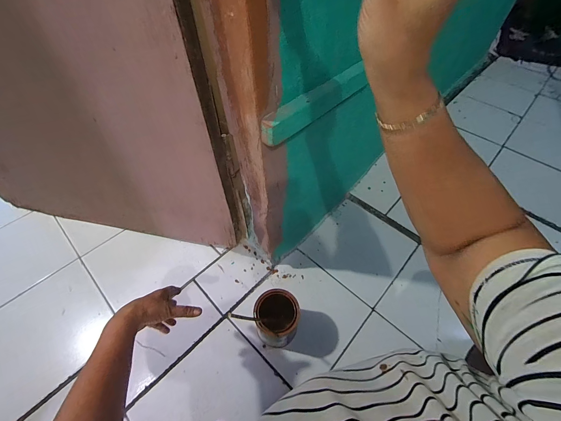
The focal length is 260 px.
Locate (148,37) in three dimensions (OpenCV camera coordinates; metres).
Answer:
(-0.184, -0.240, 0.358)

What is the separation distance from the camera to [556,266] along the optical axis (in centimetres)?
21.8

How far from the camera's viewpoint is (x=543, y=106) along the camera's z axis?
1.26m

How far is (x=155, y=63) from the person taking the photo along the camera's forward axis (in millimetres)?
385

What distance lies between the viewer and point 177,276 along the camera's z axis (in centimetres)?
74.0

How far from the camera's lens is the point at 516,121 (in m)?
1.21

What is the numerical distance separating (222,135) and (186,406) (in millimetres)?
626

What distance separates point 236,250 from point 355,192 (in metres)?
0.51

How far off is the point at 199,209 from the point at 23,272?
74.8cm

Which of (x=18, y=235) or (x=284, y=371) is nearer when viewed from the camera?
(x=284, y=371)

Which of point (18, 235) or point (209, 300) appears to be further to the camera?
point (18, 235)

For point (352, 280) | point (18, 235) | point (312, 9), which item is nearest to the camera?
point (312, 9)

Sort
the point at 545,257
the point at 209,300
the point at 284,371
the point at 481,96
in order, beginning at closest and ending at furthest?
the point at 545,257 → the point at 284,371 → the point at 209,300 → the point at 481,96

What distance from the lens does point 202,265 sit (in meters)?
0.77

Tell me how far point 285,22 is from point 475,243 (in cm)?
35.2

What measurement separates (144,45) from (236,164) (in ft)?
0.89

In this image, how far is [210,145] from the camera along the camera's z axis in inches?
19.16

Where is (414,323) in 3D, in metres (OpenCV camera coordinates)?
(0.366, 0.309, 0.706)

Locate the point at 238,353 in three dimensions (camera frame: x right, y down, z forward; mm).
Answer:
(-111, 374, 676)

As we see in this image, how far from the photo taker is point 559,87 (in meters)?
1.41

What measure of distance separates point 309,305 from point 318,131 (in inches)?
18.97

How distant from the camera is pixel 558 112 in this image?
1.25 m

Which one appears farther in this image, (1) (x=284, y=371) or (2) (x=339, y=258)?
(2) (x=339, y=258)
